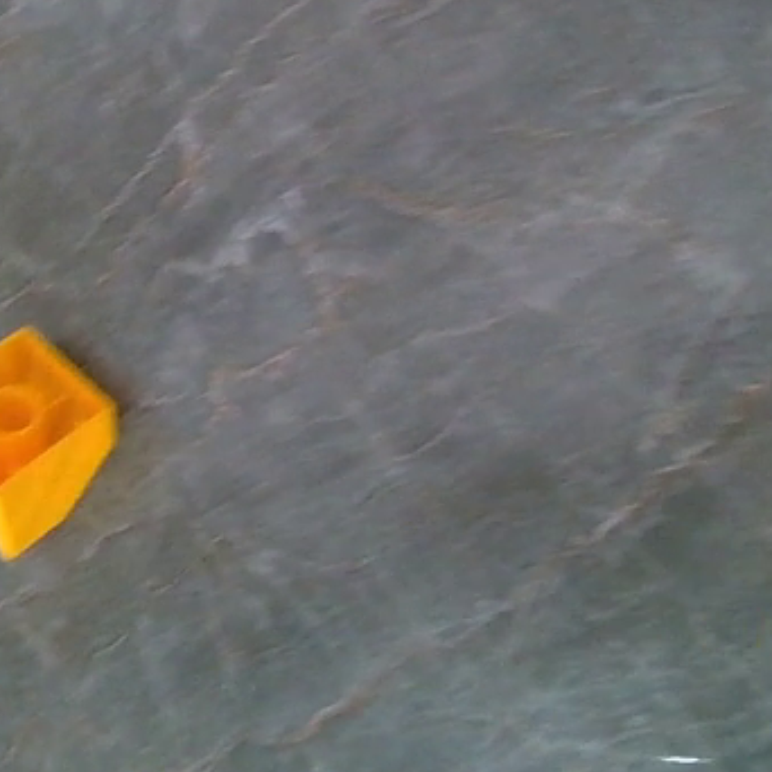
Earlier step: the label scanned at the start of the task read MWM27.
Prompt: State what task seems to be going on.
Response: The camera seems to be moving over a surface to find or pick up a small plastic piece.

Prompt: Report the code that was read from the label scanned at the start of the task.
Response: MWM27

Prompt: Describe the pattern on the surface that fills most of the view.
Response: marble-like veins

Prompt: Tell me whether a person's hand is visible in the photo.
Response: No, there is no hand in view.

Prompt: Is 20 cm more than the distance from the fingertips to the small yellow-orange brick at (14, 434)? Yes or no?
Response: yes

